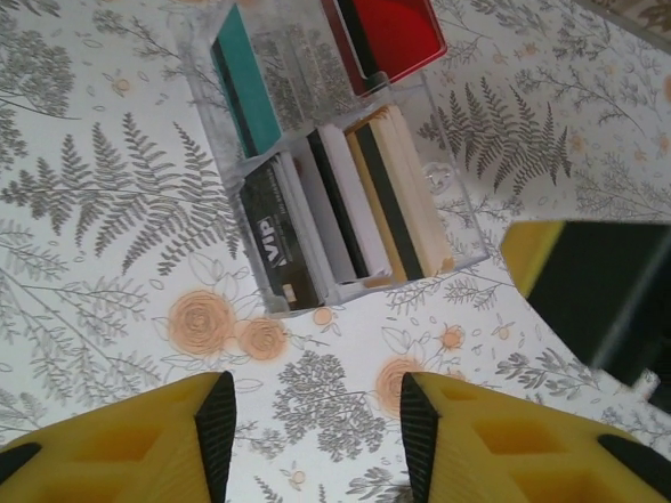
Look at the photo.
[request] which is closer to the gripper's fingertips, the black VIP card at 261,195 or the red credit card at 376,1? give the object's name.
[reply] black VIP card
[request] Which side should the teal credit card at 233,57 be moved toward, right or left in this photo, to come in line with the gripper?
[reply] right
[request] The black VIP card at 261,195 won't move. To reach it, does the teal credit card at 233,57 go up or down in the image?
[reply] down
